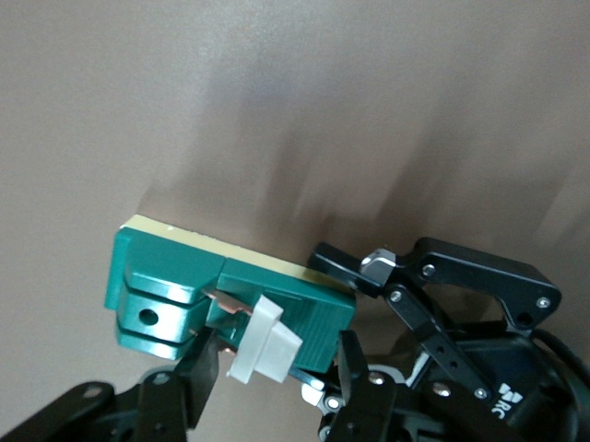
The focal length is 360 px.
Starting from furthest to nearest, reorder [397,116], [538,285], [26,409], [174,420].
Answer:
1. [26,409]
2. [397,116]
3. [538,285]
4. [174,420]

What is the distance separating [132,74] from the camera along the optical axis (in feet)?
0.517

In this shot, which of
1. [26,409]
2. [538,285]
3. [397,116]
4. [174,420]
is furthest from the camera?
[26,409]

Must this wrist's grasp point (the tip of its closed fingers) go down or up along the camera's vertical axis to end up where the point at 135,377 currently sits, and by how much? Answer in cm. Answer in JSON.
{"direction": "down", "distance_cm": 3.4}

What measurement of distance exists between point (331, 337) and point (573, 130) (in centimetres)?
15.0

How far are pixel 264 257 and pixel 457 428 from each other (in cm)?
11.3

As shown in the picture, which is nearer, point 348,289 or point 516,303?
point 516,303

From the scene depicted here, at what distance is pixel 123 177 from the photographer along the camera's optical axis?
17.3 centimetres

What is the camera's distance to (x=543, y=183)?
0.571 ft

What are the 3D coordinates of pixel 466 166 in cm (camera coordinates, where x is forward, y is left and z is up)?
(17.1, -8.1, 2.7)

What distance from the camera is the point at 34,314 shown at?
0.656 feet

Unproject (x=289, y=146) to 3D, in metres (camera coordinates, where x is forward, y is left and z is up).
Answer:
(0.168, 0.004, 0.036)

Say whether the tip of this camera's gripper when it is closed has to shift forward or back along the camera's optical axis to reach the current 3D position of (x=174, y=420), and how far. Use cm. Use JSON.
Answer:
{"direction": "back", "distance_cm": 7.2}

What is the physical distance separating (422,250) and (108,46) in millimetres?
162

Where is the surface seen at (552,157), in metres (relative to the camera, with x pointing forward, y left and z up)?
(0.170, -0.123, 0.031)

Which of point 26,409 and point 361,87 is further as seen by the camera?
point 26,409

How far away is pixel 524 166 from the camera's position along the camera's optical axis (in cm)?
17.1

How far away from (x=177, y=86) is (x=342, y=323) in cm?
13.2

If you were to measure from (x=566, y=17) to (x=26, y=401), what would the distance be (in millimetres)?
353

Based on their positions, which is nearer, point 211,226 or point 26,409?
point 211,226

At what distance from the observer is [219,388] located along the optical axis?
21.8 centimetres

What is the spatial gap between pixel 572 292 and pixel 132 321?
0.738 feet

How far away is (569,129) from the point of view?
165mm

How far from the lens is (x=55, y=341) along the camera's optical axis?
20.6cm

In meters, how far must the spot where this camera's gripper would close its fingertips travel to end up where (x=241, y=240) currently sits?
0.057

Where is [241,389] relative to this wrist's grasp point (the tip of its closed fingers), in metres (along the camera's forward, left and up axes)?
(0.055, 0.023, -0.043)

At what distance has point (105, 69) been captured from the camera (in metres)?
0.157
